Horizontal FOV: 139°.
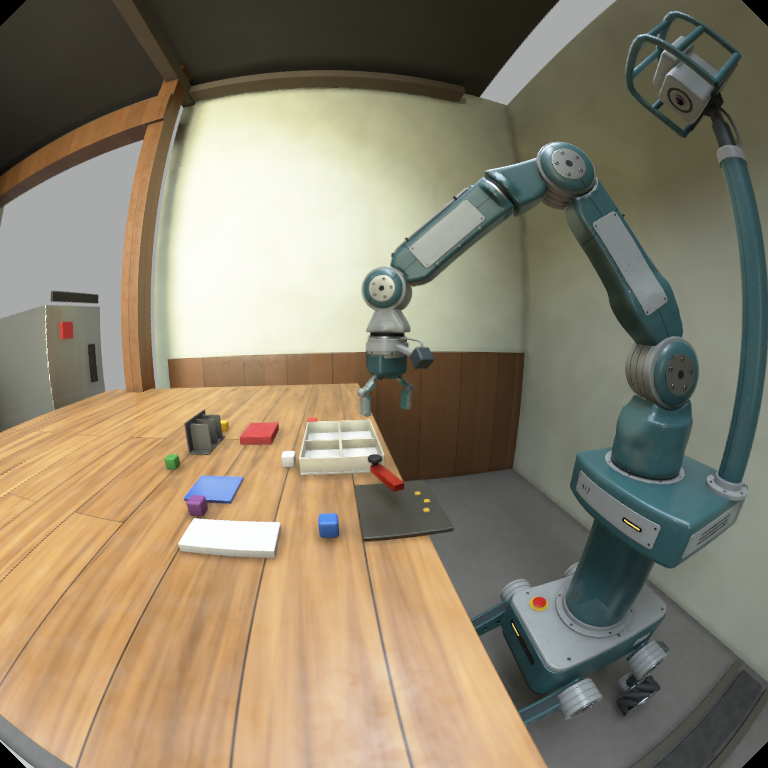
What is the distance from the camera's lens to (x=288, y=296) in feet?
5.923

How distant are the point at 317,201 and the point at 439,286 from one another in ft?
3.125

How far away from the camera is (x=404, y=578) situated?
347 mm

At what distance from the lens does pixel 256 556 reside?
1.206 ft

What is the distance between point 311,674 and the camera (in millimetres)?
202

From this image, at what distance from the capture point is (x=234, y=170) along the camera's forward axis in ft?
5.187

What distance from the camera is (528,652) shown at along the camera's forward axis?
1.462 feet

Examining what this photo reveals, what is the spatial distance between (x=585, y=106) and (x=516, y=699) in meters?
2.690

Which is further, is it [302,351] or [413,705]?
[302,351]

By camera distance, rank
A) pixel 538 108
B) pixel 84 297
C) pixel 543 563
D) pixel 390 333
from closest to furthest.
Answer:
pixel 390 333
pixel 543 563
pixel 84 297
pixel 538 108

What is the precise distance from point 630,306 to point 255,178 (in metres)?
2.112

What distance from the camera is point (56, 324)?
3.563 feet

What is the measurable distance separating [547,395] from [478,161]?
1717 millimetres

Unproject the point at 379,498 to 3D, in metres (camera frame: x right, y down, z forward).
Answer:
(-0.008, 0.203, 0.536)

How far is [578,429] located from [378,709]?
177.9 centimetres

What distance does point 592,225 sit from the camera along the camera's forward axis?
361 millimetres

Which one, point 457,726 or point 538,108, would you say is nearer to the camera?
point 457,726

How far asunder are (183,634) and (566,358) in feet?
6.510

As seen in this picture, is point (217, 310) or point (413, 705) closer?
point (413, 705)

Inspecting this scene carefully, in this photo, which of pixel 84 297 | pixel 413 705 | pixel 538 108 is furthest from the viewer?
pixel 538 108

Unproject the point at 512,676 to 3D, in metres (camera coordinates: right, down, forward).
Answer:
(0.419, 0.953, 0.654)

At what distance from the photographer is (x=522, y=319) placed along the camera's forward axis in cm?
207.3

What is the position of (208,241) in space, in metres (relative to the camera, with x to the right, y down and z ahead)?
(-1.111, -0.902, 1.650)
